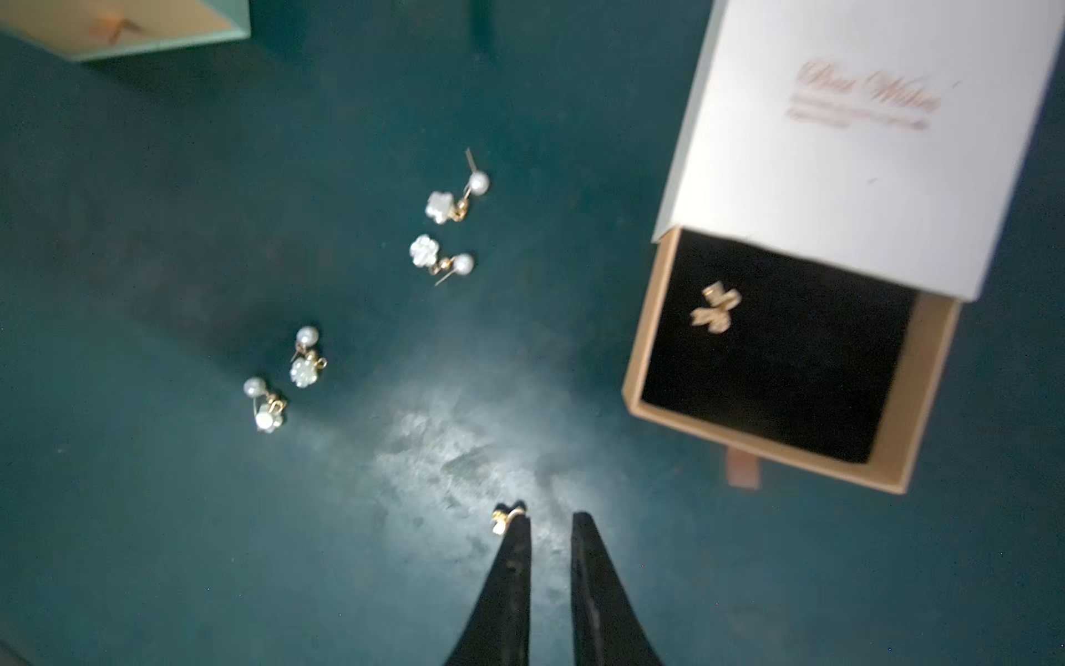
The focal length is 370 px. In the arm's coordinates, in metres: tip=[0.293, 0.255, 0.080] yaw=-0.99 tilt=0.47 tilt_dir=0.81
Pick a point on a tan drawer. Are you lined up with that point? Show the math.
Tan drawer: at (773, 444)
Going straight down, the gripper lands at: (556, 451)
Offset right in the image ≈ 0.079 m
Offset up in the image ≈ 0.013 m
Image right, in the arm's axes = (cos(yaw), sin(yaw)) = (cos(-0.99), sin(-0.99)) = (0.549, -0.836)
Image up, in the arm's axes = (-sin(yaw), cos(yaw)) = (0.836, 0.549)
Move = offset right * image right + offset up * image up = 0.079 * (0.549, -0.836) + 0.013 * (0.836, 0.549) = (0.054, -0.059) m
New position = tip + move = (0.293, 0.255) + (0.054, -0.059) = (0.347, 0.196) m
Distance to move = sqrt(0.054^2 + (-0.059)^2) = 0.080 m
Lined up (within 0.02 m)? 0.080 >= 0.02, so no
